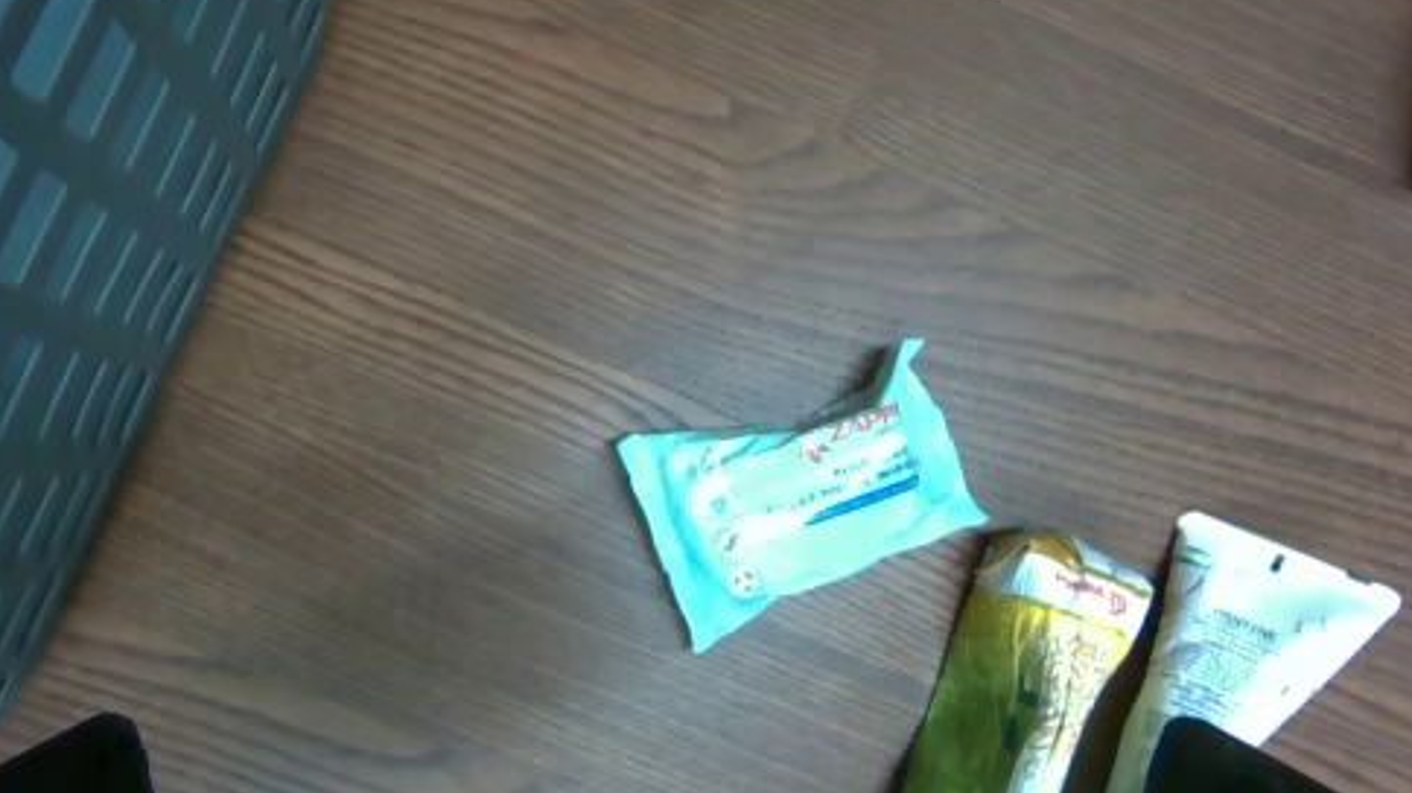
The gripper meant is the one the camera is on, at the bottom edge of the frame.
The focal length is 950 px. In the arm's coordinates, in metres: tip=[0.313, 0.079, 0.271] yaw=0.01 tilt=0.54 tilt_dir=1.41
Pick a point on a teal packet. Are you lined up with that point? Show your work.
Teal packet: pixel (780, 508)
Where the gripper would land: (555, 580)
Offset right in the image ≈ 0.081 m
Offset up in the image ≈ 0.029 m
Image right, in the arm's axes = (cos(yaw), sin(yaw)) = (cos(0.01), sin(0.01)) = (1.000, 0.010)
Image up, in the arm's axes = (-sin(yaw), cos(yaw)) = (-0.010, 1.000)
Move = offset right × image right + offset up × image up = 0.081 × (1.000, 0.010) + 0.029 × (-0.010, 1.000) = (0.081, 0.030) m
Target = tip + move = (0.313, 0.079) + (0.081, 0.030) = (0.394, 0.109) m
Distance to move = √(0.081² + 0.030²) = 0.086 m
Lined up (within 0.02 m)? 0.086 ≥ 0.02, so no
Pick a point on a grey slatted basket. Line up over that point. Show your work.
Grey slatted basket: pixel (1, 83)
Where the gripper would land: (555, 580)
Offset right in the image ≈ -0.111 m
Offset up in the image ≈ 0.106 m
Image right, in the arm's axes = (cos(yaw), sin(yaw)) = (cos(0.01), sin(0.01)) = (1.000, 0.010)
Image up, in the arm's axes = (-sin(yaw), cos(yaw)) = (-0.010, 1.000)
Move = offset right × image right + offset up × image up = -0.111 × (1.000, 0.010) + 0.106 × (-0.010, 1.000) = (-0.112, 0.105) m
Target = tip + move = (0.313, 0.079) + (-0.112, 0.105) = (0.201, 0.184) m
Distance to move = √((-0.112)² + 0.105²) = 0.154 m
Already lined up (within 0.02 m)? 0.154 ≥ 0.02, so no
